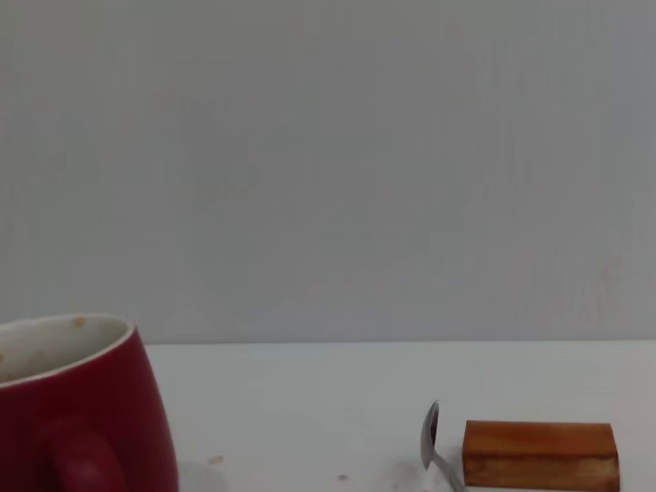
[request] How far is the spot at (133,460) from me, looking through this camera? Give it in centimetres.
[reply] About 24.0 centimetres
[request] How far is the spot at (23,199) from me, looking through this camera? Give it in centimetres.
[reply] About 50.6 centimetres
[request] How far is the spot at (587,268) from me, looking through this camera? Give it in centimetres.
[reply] About 43.0 centimetres
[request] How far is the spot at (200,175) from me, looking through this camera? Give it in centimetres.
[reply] About 47.0 centimetres
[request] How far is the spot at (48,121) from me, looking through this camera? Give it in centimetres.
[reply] About 48.3 centimetres
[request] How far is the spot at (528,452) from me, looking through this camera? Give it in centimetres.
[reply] About 28.3 centimetres
